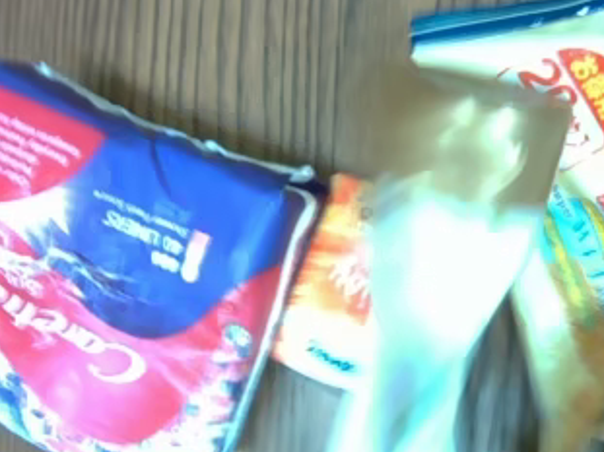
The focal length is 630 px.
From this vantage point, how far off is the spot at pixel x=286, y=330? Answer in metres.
It's 0.229 metres away.
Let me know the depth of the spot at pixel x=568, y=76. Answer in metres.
I'd say 0.197 metres.
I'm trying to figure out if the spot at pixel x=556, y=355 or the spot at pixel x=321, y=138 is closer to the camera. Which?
Closer: the spot at pixel x=556, y=355
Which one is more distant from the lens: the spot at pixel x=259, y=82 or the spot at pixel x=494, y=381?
The spot at pixel x=259, y=82 is the farther one.
